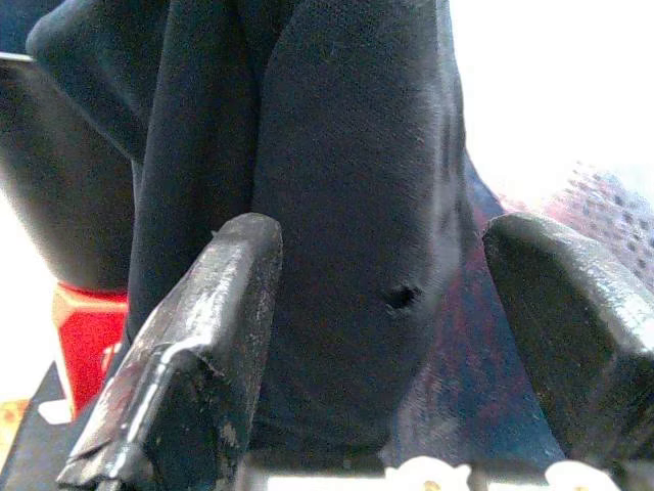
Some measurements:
[request] Estimate how far from the lens the surface at [529, 292] is. Reply in plain English.
[reply] As far as I can tell, the surface at [529, 292] is 8.1 centimeters from the camera.
[request] Tell me: the surface at [76, 348] or the surface at [160, 311], which is nearer the camera? Reply in plain English.
[reply] Of the surface at [76, 348] and the surface at [160, 311], nearest the camera position is the surface at [160, 311].
[request] The surface at [573, 270] nearer to the lens than the surface at [564, 21]? Yes or no?
[reply] Yes
[request] Give the depth of the surface at [549, 272] relative to the camera. Reply in plain English.
[reply] The distance from the camera to the surface at [549, 272] comes out to 7.3 centimeters.
[request] what is distance of the surface at [531, 310] to the camera
Reply in plain English.
[reply] Relative to the camera, the surface at [531, 310] sits at a depth of 8.0 centimeters.
